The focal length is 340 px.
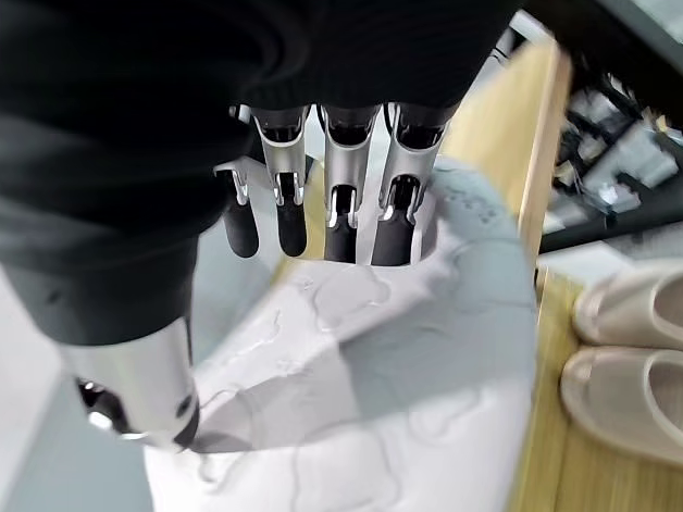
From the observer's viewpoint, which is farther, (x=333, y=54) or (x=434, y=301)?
(x=434, y=301)

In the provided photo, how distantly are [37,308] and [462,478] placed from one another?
0.09 m

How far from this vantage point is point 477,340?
0.09m

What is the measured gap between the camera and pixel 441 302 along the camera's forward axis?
10.2 cm

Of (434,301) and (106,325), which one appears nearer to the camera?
(106,325)

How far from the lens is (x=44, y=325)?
0.06 metres

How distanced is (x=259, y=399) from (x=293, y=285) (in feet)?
0.12

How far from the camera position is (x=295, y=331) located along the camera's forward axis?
0.11 metres

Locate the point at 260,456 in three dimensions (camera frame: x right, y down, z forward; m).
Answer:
(-0.021, 0.051, 0.085)

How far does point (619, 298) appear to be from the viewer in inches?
18.71

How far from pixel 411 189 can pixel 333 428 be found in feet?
0.27

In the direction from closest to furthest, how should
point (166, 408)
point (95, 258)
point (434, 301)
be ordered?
point (95, 258) → point (166, 408) → point (434, 301)

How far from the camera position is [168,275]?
60 mm

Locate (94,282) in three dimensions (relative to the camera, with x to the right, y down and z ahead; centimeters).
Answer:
(-3.9, 0.4, 5.3)

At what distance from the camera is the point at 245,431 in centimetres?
8.9

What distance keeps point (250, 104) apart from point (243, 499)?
97 millimetres

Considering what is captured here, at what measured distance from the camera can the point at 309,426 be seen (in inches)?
3.42

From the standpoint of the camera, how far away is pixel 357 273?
0.11m

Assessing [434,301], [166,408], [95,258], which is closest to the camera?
[95,258]

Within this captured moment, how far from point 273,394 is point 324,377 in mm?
15

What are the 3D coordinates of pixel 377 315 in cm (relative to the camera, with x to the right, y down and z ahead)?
(1.1, 1.8, 10.3)

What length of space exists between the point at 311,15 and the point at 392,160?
0.07 m

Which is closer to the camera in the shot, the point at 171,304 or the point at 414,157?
the point at 171,304
